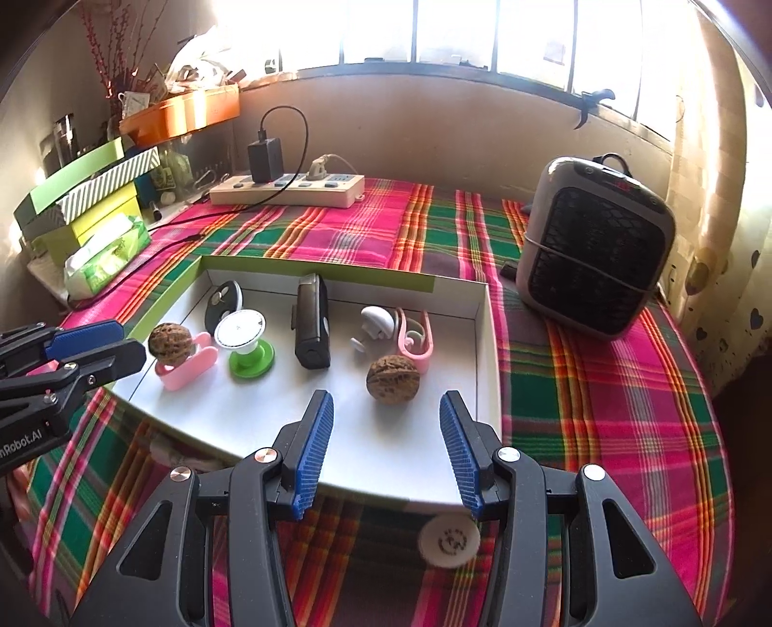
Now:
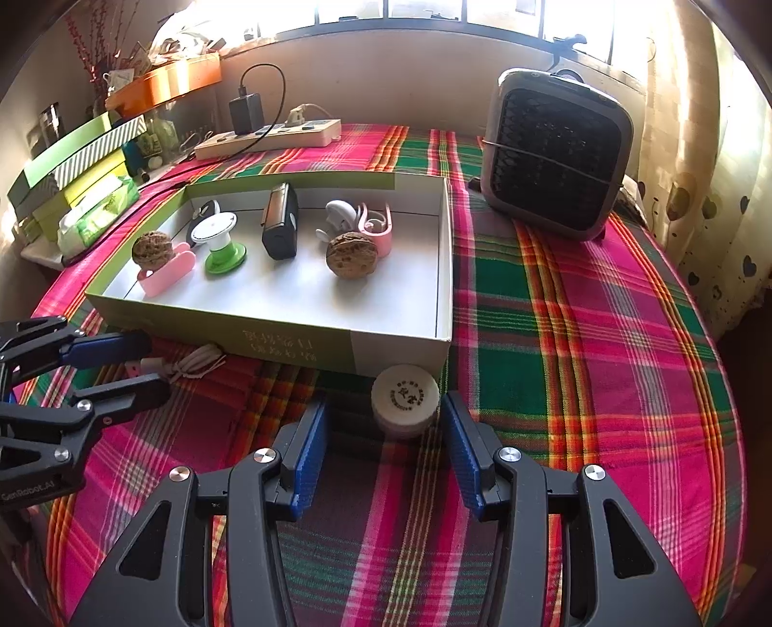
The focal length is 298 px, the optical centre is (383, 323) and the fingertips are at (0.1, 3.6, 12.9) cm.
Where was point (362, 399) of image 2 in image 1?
[406, 534]
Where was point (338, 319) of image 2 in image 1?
[380, 450]
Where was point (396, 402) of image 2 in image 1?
[443, 548]
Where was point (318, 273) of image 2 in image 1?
[355, 392]
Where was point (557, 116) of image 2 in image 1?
[604, 220]
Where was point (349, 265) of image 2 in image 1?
[392, 395]
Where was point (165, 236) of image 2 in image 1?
[185, 331]
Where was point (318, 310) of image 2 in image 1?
[359, 439]
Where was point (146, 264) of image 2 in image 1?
[165, 361]
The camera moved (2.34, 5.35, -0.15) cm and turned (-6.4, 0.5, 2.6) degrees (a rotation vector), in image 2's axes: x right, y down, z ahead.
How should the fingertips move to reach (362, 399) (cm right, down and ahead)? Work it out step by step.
In image 1: (406, 534)
Lens distortion: too large to triangulate
Estimated depth: about 13.0 cm
Right of the camera = (x - centre x) * depth / focal length = (362 - 383) * 13.0 / 298 = -0.9 cm
Down from the camera = (y - centre y) * depth / focal length = (399 - 323) * 13.0 / 298 = 3.3 cm
From the fingertips = (right, down, depth) - fingertips = (-0.9, 3.3, 13.0) - (0.1, 3.6, 12.9) = (-1.0, -0.3, 0.1) cm
Between the fingers? yes
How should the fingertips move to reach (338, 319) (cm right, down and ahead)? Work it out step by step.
In image 1: (380, 450)
Lens distortion: too large to triangulate
Estimated depth: about 15.7 cm
Right of the camera = (x - centre x) * depth / focal length = (338 - 383) * 15.7 / 298 = -2.4 cm
Down from the camera = (y - centre y) * depth / focal length = (319 - 323) * 15.7 / 298 = -0.2 cm
From the fingertips = (right, down, depth) - fingertips = (-2.4, -0.2, 15.7) - (0.1, 3.6, 12.9) = (-2.5, -3.8, 2.8) cm
Between the fingers? no
